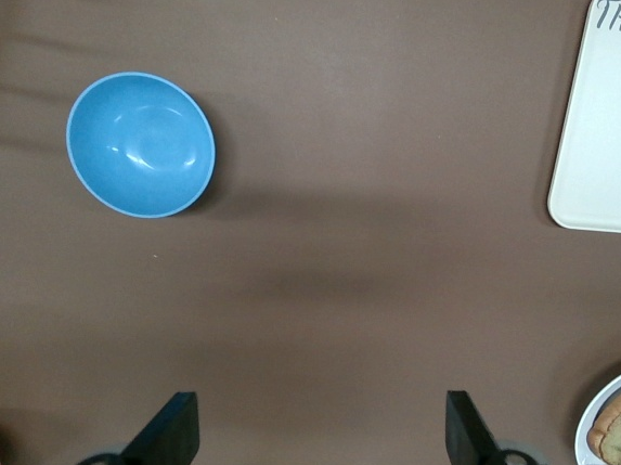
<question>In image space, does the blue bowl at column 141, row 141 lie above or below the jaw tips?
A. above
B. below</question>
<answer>A. above</answer>
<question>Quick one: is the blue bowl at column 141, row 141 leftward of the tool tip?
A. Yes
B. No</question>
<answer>A. Yes</answer>
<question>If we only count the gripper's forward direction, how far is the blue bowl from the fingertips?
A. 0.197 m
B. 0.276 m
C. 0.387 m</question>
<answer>B. 0.276 m</answer>
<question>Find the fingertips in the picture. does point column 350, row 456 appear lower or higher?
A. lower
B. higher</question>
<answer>A. lower</answer>
